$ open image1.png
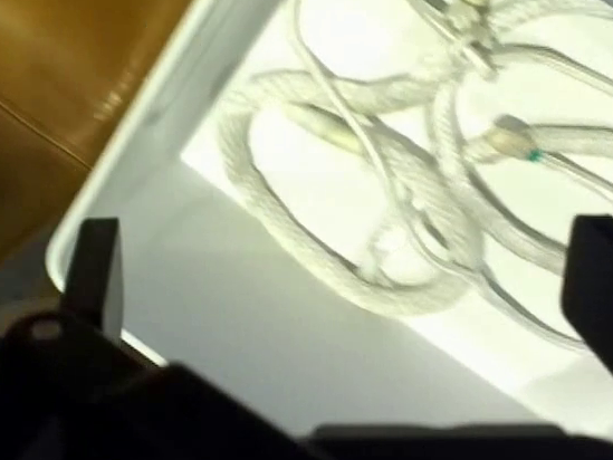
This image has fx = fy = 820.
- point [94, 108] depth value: 22.2in
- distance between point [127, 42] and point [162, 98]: 6.4in
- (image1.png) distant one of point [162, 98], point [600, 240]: point [162, 98]
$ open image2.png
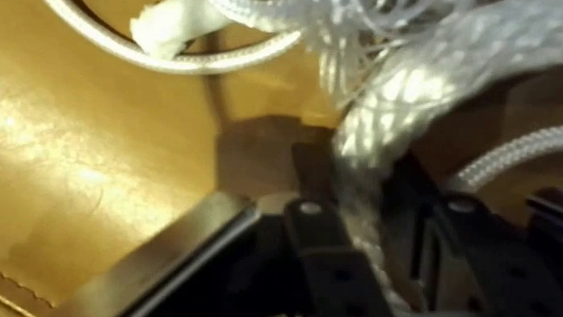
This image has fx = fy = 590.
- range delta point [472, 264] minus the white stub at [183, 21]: -2.2in
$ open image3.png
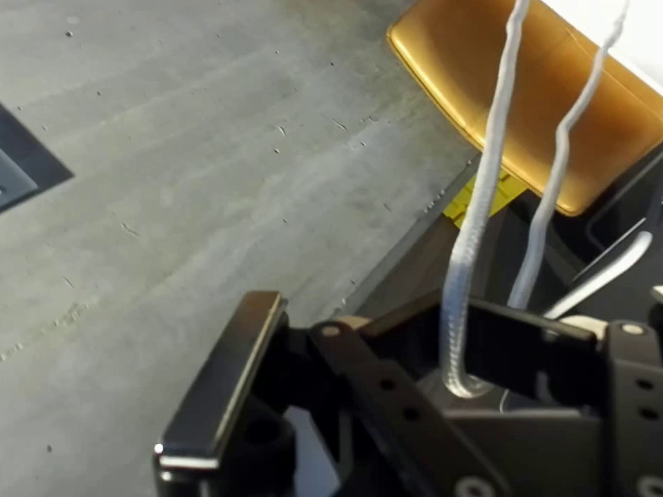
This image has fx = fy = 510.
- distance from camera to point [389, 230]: 25.8in
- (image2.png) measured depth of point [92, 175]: 7.1in
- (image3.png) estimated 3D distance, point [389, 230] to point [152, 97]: 12.9in
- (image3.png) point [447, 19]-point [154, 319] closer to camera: point [154, 319]
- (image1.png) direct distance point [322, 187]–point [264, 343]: 4.3in
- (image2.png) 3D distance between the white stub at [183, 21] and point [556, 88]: 4.0in
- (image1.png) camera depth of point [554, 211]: 20.6in
